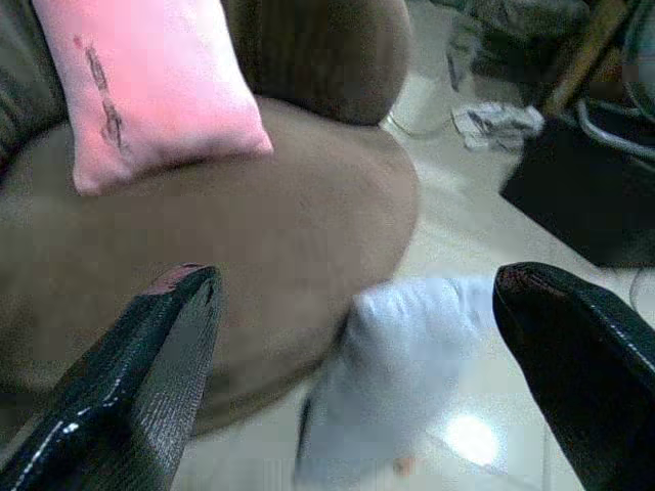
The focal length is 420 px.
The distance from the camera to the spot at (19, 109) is 582 millimeters.
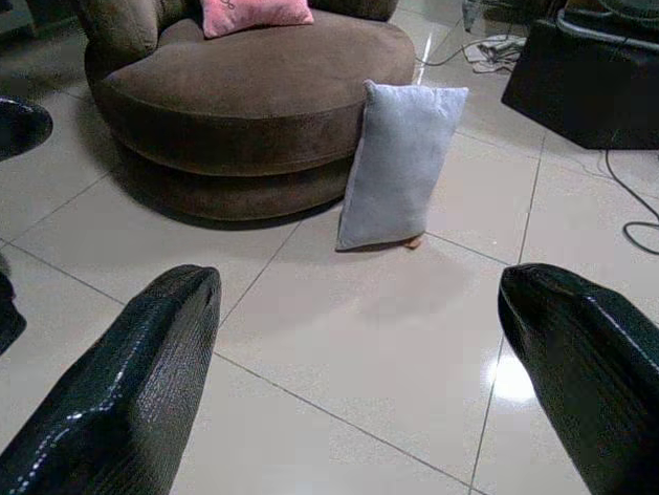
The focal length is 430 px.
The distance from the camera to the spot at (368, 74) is 940 millimeters.
